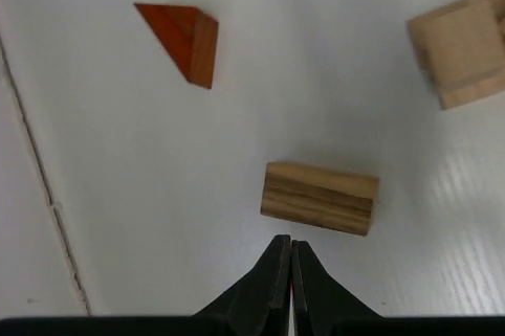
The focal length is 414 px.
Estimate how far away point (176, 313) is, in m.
0.279
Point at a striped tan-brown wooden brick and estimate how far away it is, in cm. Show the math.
Pixel: (318, 197)
Endpoints: (263, 185), (373, 207)
Size in the image = sqrt((373 - 263)^2 + (207 - 185)^2) = 112 px
True size ≈ 6.0 cm
Depth = focal length * true size / size in the image = 414 * 6.0 / 112 = 22.2 cm
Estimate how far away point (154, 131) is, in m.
0.272
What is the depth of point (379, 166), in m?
0.236
